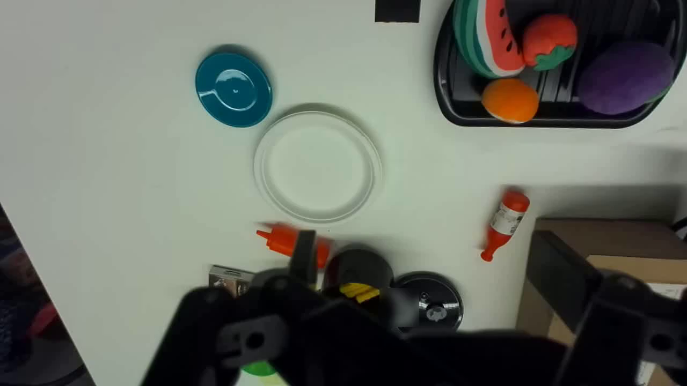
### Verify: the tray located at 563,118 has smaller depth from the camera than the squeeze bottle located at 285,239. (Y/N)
Y

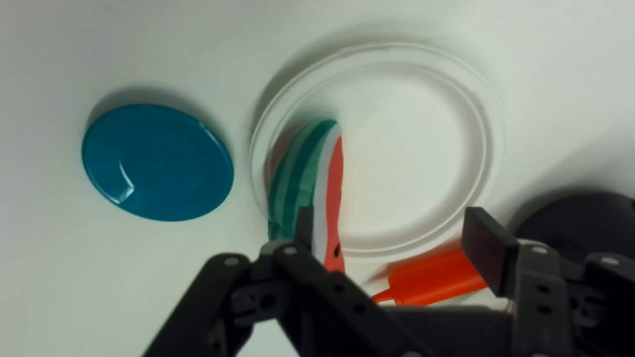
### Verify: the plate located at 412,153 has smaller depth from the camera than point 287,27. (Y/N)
N

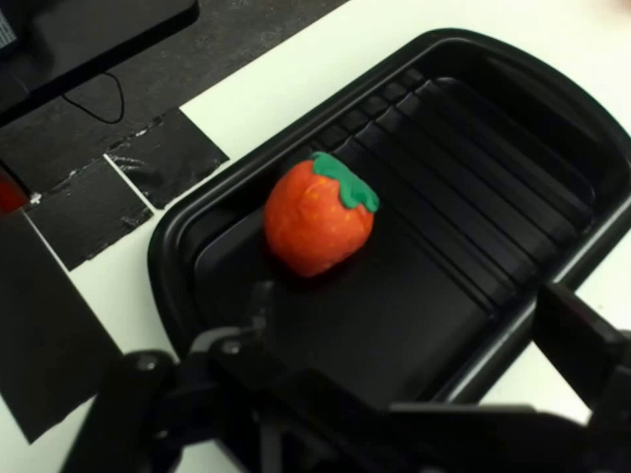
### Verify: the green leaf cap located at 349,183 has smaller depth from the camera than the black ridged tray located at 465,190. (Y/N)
Y

